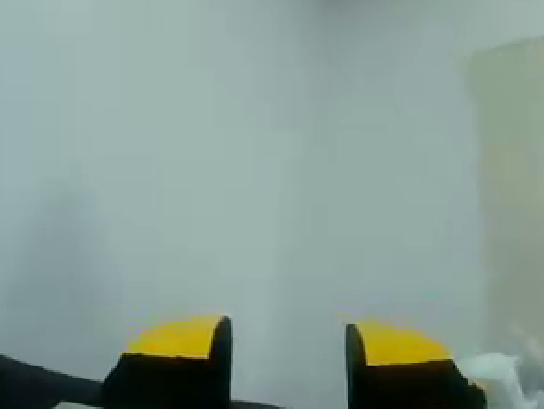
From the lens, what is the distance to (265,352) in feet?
3.012

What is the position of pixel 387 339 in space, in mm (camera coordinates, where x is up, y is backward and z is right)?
(-38, -99, 31)

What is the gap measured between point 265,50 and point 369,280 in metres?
0.662

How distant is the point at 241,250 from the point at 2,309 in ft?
1.772

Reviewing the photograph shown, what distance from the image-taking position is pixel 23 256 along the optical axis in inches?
21.07

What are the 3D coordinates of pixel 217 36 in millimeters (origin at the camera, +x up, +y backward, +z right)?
(409, -893, -138)

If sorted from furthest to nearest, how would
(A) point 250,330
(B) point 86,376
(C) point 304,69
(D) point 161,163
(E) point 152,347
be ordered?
(C) point 304,69 > (A) point 250,330 > (D) point 161,163 > (B) point 86,376 > (E) point 152,347

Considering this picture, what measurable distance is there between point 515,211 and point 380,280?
322mm

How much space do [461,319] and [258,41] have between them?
0.855 meters

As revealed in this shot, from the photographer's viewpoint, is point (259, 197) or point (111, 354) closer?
point (111, 354)

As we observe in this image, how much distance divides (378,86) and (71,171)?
0.804 m

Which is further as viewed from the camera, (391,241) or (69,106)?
(391,241)

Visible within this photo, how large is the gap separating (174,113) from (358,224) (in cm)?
48.3

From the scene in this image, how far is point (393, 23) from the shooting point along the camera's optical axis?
1.057 metres

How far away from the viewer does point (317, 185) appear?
1.020m

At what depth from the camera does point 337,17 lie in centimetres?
121.0

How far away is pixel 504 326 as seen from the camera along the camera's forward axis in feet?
2.056

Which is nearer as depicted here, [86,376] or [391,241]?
[86,376]

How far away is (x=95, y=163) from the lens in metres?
0.648

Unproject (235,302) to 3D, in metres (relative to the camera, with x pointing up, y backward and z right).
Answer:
(-0.224, -0.869, -0.082)

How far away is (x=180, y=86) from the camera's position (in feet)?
2.633

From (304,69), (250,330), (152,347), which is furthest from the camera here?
(304,69)

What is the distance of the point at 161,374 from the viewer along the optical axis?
0.083m
